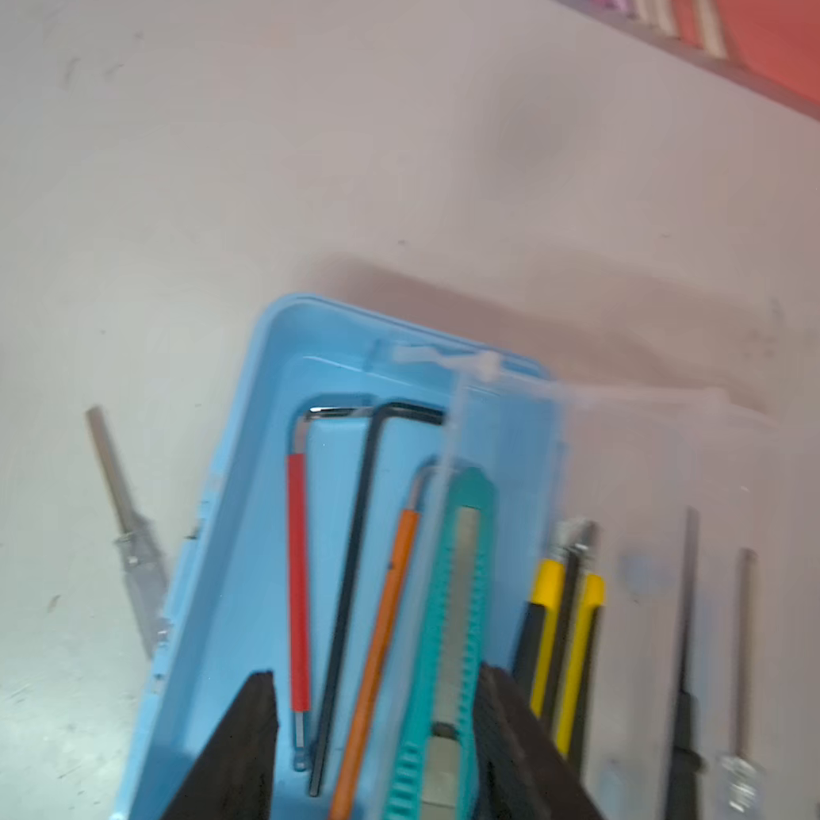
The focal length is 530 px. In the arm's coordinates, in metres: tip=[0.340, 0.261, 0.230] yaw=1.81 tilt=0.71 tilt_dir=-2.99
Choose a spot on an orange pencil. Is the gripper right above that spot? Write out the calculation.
Orange pencil: pixel (383, 645)
Going straight down, the gripper lands at: (335, 584)
Offset right in the image ~ 0.027 m
Offset up in the image ~ -0.030 m
Image right, in the arm's axes = (cos(yaw), sin(yaw)) = (cos(1.81), sin(1.81)) = (-0.237, 0.972)
Image up, in the arm's axes = (-sin(yaw), cos(yaw)) = (-0.972, -0.237)
Move = offset right * image right + offset up * image up = 0.027 * (-0.237, 0.972) + (-0.030) * (-0.972, -0.237) = (0.023, 0.033) m
Target = tip + move = (0.340, 0.261) + (0.023, 0.033) = (0.363, 0.294) m
Length of the move = sqrt(0.023**2 + 0.033**2) = 0.040 m
Lined up (within 0.02 m)? 0.040 >= 0.02, so no
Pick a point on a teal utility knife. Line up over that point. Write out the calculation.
Teal utility knife: pixel (460, 596)
Going straight down, the gripper lands at: (335, 584)
Offset right in the image ~ 0.050 m
Offset up in the image ~ 0.002 m
Image right, in the arm's axes = (cos(yaw), sin(yaw)) = (cos(1.81), sin(1.81)) = (-0.237, 0.972)
Image up, in the arm's axes = (-sin(yaw), cos(yaw)) = (-0.972, -0.237)
Move = offset right * image right + offset up * image up = 0.050 * (-0.237, 0.972) + 0.002 * (-0.972, -0.237) = (-0.014, 0.048) m
Target = tip + move = (0.340, 0.261) + (-0.014, 0.048) = (0.326, 0.309) m
Length of the move = sqrt((-0.014)**2 + 0.048**2) = 0.050 m
Already lined up (within 0.02 m)? 0.050 >= 0.02, so no
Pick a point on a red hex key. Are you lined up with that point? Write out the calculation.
Red hex key: pixel (297, 580)
Going straight down, the gripper lands at: (335, 584)
Offset right in the image ~ -0.021 m
Offset up in the image ~ 0.002 m
Image right, in the arm's axes = (cos(yaw), sin(yaw)) = (cos(1.81), sin(1.81)) = (-0.237, 0.972)
Image up, in the arm's axes = (-sin(yaw), cos(yaw)) = (-0.972, -0.237)
Move = offset right * image right + offset up * image up = -0.021 * (-0.237, 0.972) + 0.002 * (-0.972, -0.237) = (0.003, -0.021) m
Target = tip + move = (0.340, 0.261) + (0.003, -0.021) = (0.343, 0.240) m
Length of the move = sqrt(0.003**2 + (-0.021)**2) = 0.021 m
Lined up (within 0.02 m)? 0.021 >= 0.02, so no
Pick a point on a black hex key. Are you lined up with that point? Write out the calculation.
Black hex key: pixel (351, 580)
Going straight down, the gripper lands at: (335, 584)
Offset right in the image ~ 0.009 m
Offset up in the image ~ 0.002 m
Image right, in the arm's axes = (cos(yaw), sin(yaw)) = (cos(1.81), sin(1.81)) = (-0.237, 0.972)
Image up, in the arm's axes = (-sin(yaw), cos(yaw)) = (-0.972, -0.237)
Move = offset right * image right + offset up * image up = 0.009 * (-0.237, 0.972) + 0.002 * (-0.972, -0.237) = (-0.004, 0.008) m
Target = tip + move = (0.340, 0.261) + (-0.004, 0.008) = (0.336, 0.269) m
Length of the move = sqrt((-0.004)**2 + 0.008**2) = 0.009 m
Lined up (within 0.02 m)? 0.009 < 0.02, so yes
